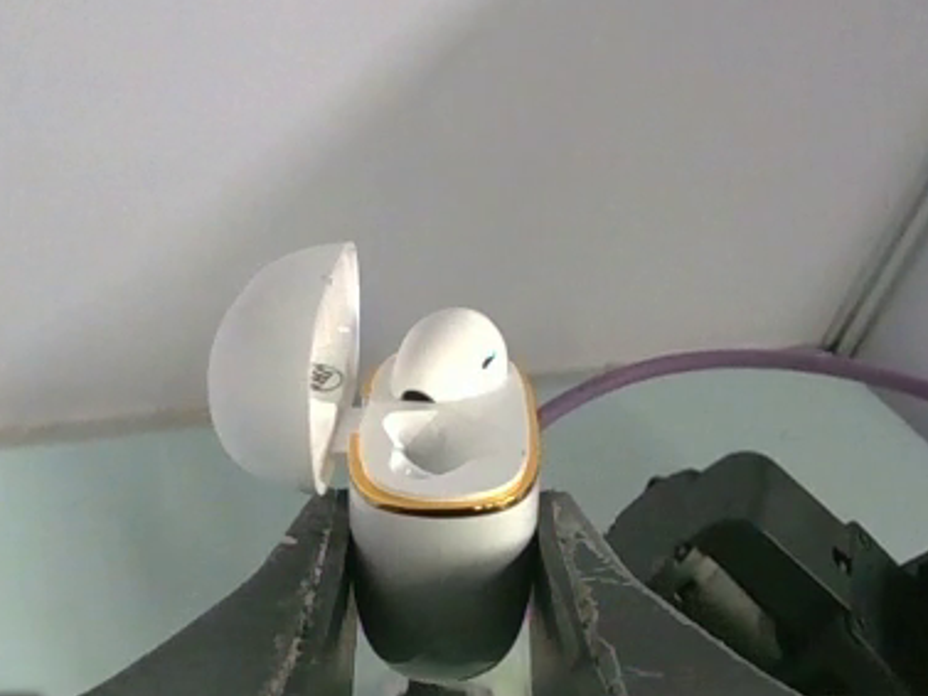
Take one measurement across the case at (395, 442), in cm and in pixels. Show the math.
True size ≈ 5.4 cm
Opposite edges: (266, 268), (524, 614)
Size in the image = √((524 - 266)² + (614 - 268)²) = 432 px
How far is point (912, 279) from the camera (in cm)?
100.5
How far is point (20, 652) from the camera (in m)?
0.540
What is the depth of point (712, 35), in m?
0.739
